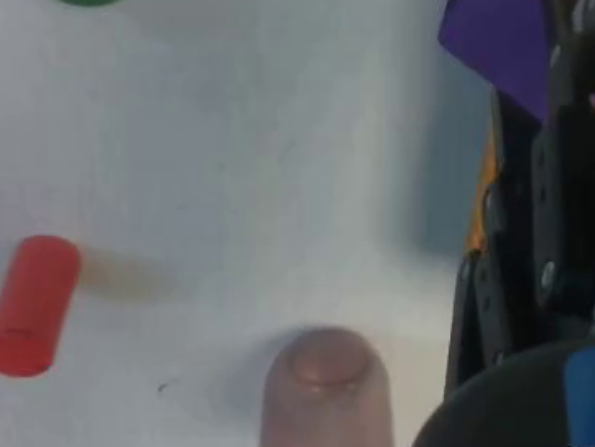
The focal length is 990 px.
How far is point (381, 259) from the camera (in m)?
0.478
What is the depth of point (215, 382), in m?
0.531
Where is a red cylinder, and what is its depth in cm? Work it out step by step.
Location: (18, 347)
Edges: (10, 374), (56, 237)
Size in pixels = √((56 − 10)² + (374 − 237)²) = 145 px
Real size ≈ 6.5 cm
Distance = focal length × real size / size in pixels = 990 × 6.5 / 145 = 44.4 cm
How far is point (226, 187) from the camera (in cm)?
44.1
